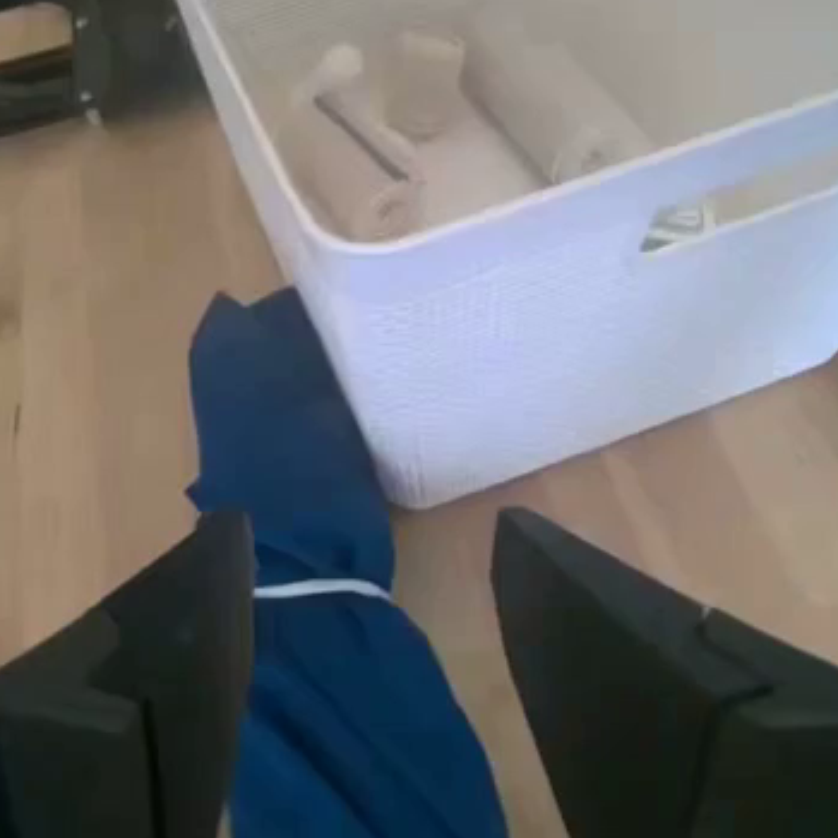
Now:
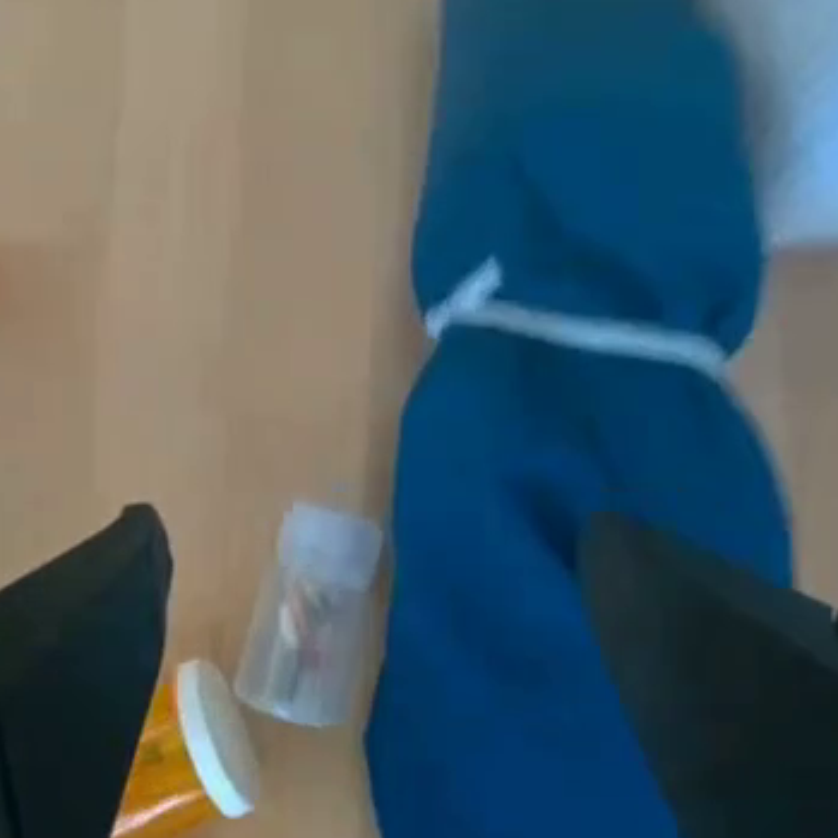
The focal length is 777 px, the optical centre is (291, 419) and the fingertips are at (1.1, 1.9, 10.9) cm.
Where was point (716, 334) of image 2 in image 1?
[364, 574]
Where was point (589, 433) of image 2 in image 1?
[290, 650]
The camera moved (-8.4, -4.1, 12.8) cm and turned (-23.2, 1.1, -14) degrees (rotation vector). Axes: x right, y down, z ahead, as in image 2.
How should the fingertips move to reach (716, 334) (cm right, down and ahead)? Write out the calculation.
In image 1: (364, 574)
Lens distortion: small
Without the rotation = (364, 574) rotated by (23.2, -1.1, 14) degrees = (348, 270)
Parallax in x = 348 − 716 = -368 px
Pixels from centre = 348 − 291 = 57 px
Depth = (focal length × move right − pixels from centre × move ahead) ÷ parallax = (777 × (-8.4) − 57 × 12.8) ÷ (-368) = (-6526.8 − 729.6) ÷ (-368) = -7256.4 ÷ (-368) = 19.7 cm
Right of the camera = (x − centre x) × depth ÷ focal length = (716 − 291) × 19.7 ÷ 777 = 10.8 cm
Down from the camera = (y − centre y) × depth ÷ focal length = (334 − 419) × 19.7 ÷ 777 = -2.2 cm
From the fingertips = (right, down, depth) − fingertips = (10.8, -2.2, 19.7) − (1.1, 1.9, 10.9) = (9.7, -4.1, 8.8) cm
Would closing now pinch that exact spot? no
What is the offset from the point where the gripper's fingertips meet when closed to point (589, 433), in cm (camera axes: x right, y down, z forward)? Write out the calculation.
In image 1: (290, 650)
Lens distortion: small
Without the rotation = (290, 650) rotated by (23.2, -1.1, 14) degrees = (259, 323)
Parallax in x = 259 − 589 = -330 px
Pixels from centre = 259 − 291 = -32 px
Depth = (focal length × move right − pixels from centre × move ahead) ÷ parallax = (777 × (-8.4) − (-32) × 12.8) ÷ (-330) = (-6526.8 − (-409.6)) ÷ (-330) = -6117.2 ÷ (-330) = 18.5 cm
Right of the camera = (x − centre x) × depth ÷ focal length = (589 − 291) × 18.5 ÷ 777 = 7.1 cm
Down from the camera = (y − centre y) × depth ÷ focal length = (433 − 419) × 18.5 ÷ 777 = 0.3 cm
From the fingertips = (right, down, depth) − fingertips = (7.1, 0.3, 18.5) − (1.1, 1.9, 10.9) = (6.0, -1.6, 7.6) cm
Would closing now pinch that exact spot? no
